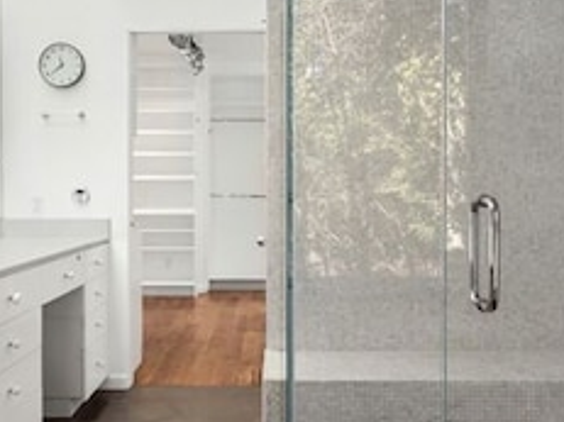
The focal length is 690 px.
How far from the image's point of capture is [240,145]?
7.52 metres

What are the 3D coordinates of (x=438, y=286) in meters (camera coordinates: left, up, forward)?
(-0.46, -0.22, 2.05)

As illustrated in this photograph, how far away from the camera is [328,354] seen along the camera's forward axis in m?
2.14

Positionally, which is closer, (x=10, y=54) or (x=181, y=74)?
(x=10, y=54)

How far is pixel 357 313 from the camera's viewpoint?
2.11 metres

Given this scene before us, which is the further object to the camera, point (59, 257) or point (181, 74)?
point (181, 74)

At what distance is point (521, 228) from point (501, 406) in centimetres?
53

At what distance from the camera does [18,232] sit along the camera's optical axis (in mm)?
3787

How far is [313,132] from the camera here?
79.5 inches

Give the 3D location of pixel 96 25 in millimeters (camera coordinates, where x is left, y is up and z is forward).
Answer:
(1021, 1028, 3767)

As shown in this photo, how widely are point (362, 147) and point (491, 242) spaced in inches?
18.4

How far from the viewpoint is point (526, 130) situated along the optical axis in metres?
2.00

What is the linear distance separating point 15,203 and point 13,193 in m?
0.06

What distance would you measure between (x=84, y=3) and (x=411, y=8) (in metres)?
2.33

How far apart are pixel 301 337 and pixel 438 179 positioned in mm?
600

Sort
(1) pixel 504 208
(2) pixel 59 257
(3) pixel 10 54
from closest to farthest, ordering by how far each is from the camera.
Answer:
(1) pixel 504 208 → (2) pixel 59 257 → (3) pixel 10 54

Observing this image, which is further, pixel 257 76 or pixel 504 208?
pixel 257 76

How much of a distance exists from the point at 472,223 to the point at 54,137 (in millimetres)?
2578

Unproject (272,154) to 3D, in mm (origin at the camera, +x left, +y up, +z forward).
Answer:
(39, 233, 2798)

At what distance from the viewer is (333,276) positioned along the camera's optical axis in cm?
208

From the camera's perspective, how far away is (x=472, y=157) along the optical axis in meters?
1.98

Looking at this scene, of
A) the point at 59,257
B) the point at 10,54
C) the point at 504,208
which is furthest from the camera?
the point at 10,54

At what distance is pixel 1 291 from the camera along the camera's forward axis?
230 centimetres
